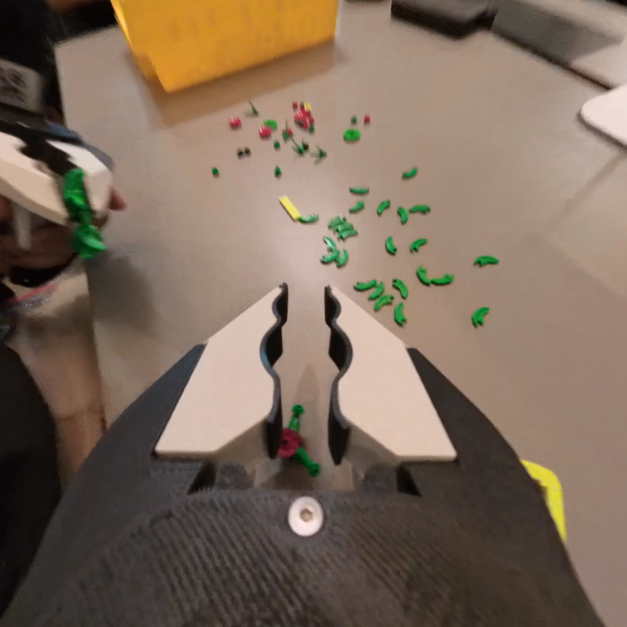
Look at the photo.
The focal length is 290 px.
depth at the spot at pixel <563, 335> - 21.1 centimetres
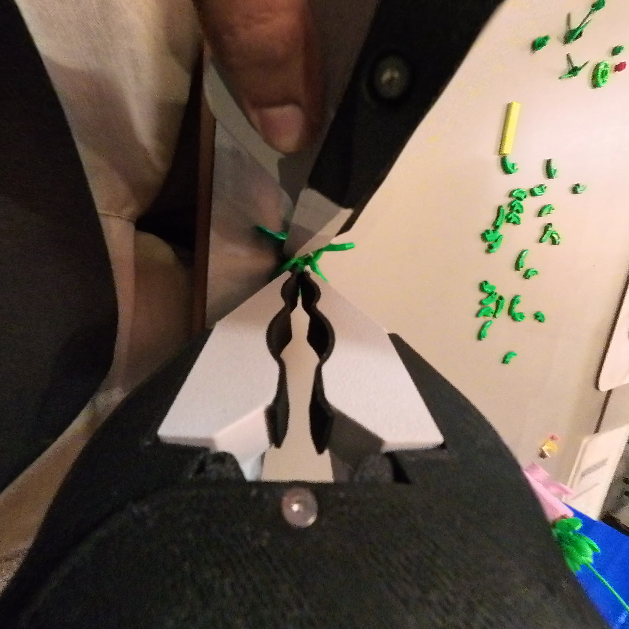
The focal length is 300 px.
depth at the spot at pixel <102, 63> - 12.3 centimetres
